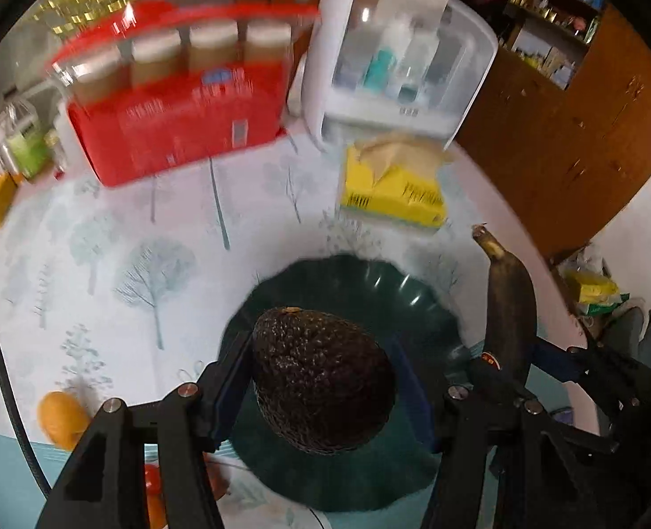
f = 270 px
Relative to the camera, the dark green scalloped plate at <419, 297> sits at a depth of 0.264 m.
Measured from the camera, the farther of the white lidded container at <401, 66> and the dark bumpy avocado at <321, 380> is the white lidded container.
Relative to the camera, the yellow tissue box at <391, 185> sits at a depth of 0.292 m.
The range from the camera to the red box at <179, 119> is 0.248 m.
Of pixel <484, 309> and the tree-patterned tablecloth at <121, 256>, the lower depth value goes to the tree-patterned tablecloth at <121, 256>.
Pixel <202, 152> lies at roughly 0.315 m from the camera.
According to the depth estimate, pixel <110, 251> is 0.235 m from the camera.
